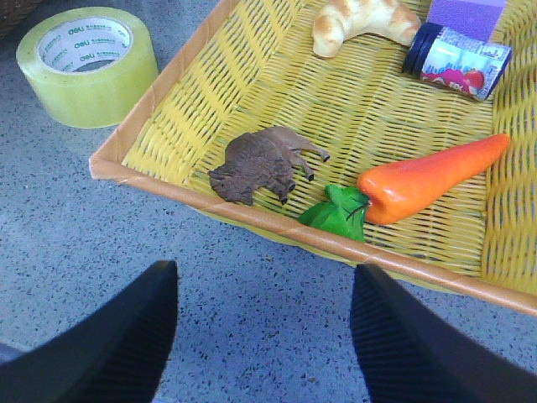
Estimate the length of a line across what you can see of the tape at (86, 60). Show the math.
Physical size ≈ 11.0 cm
Edge pixels: (39, 97), (148, 31)
Apparent size = √((148 - 39)² + (97 - 31)²) = 127 px
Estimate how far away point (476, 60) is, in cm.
34.9
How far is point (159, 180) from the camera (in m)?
0.237
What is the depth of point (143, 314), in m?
0.086
